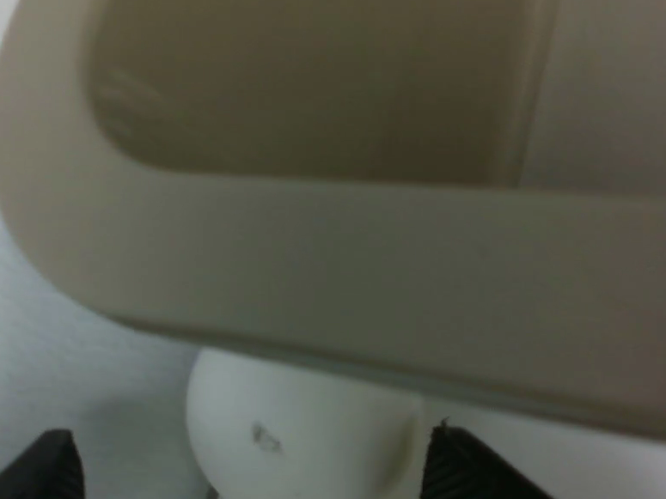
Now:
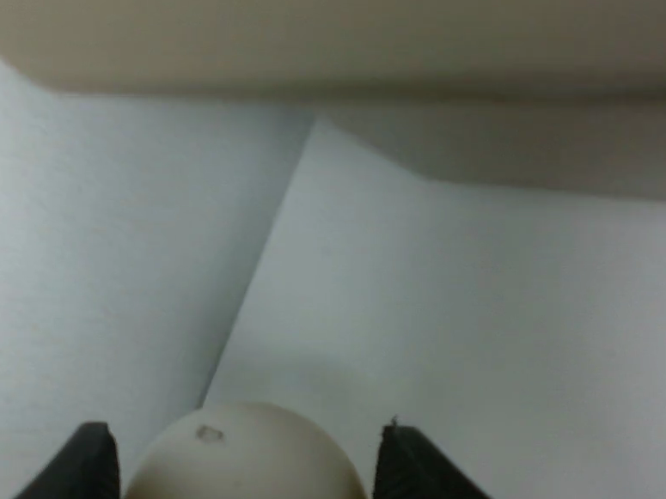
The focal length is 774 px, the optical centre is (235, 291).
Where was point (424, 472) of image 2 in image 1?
on the gripper
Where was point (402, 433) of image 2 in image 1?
on the gripper
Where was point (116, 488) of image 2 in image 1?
on the gripper
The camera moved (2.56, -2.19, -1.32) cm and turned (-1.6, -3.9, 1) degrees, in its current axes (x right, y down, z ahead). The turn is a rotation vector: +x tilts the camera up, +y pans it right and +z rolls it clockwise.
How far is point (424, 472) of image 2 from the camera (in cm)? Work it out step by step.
Match in image 1: it moves with the camera, so can't triangulate
Depth by eye ≈ 9.9 cm
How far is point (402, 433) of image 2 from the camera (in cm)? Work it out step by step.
Match in image 1: it moves with the camera, so can't triangulate
Depth by eye ≈ 11.4 cm
